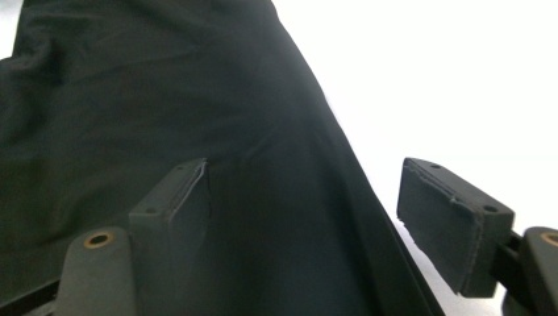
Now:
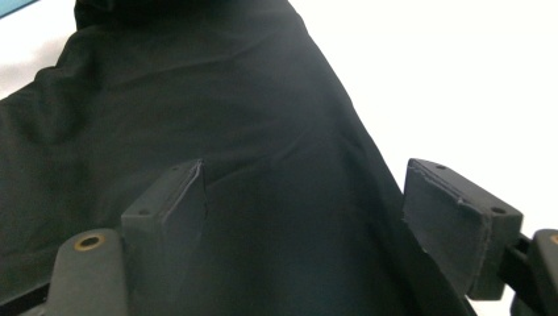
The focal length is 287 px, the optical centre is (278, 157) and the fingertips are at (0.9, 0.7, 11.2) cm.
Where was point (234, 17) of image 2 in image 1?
[203, 3]
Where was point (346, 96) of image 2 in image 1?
[319, 90]
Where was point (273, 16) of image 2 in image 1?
[244, 3]
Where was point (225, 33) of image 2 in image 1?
[195, 21]
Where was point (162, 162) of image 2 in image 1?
[129, 160]
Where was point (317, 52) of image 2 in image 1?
[291, 42]
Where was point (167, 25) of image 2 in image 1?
[134, 11]
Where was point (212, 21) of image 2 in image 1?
[181, 7]
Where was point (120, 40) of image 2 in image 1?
[81, 26]
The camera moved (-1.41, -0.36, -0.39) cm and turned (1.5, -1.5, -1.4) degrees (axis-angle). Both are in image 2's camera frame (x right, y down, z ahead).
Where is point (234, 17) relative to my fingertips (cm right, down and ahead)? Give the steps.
Same point in image 1: (203, 3)
Lens distortion: small
With the camera's turn undone = (203, 3) rotated by (-1.5, 1.5, 1.4) degrees = (216, 12)
Parallax in x = 216 - 234 = -18 px
Pixels from centre = 216 - 278 = -62 px
Depth = (focal length × move right - pixels from centre × move ahead) / parallax = (287 × (-1.41) - (-62) × (-0.39)) / (-18) = (-404.67 - 24.18) / (-18) = -428.85 / (-18) = 23.8 cm
Right of the camera = (x - centre x) × depth / focal length = (234 - 278) × 23.8 / 287 = -3.6 cm
Down from the camera = (y - centre y) × depth / focal length = (17 - 157) × 23.8 / 287 = -11.6 cm
Offset = (right, down, depth) - fingertips = (-3.6, -11.6, 23.8) - (0.9, 0.7, 11.2) = (-4.5, -12.3, 12.6) cm
Between the fingers? no
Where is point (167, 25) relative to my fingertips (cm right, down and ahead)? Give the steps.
Same point in image 1: (134, 11)
Lens distortion: small
With the camera's turn undone = (134, 11) rotated by (-1.5, 1.5, 1.4) degrees = (148, 19)
Parallax in x = 148 - 167 = -19 px
Pixels from centre = 148 - 278 = -130 px
Depth = (focal length × move right - pixels from centre × move ahead) / parallax = (287 × (-1.41) - (-130) × (-0.39)) / (-19) = (-404.67 - 50.7) / (-19) = -455.37 / (-19) = 24.0 cm
Right of the camera = (x - centre x) × depth / focal length = (167 - 278) × 24.0 / 287 = -9.3 cm
Down from the camera = (y - centre y) × depth / focal length = (25 - 157) × 24.0 / 287 = -11.0 cm
Offset = (right, down, depth) - fingertips = (-9.3, -11.0, 24.0) - (0.9, 0.7, 11.2) = (-10.2, -11.7, 12.8) cm
Between the fingers? no
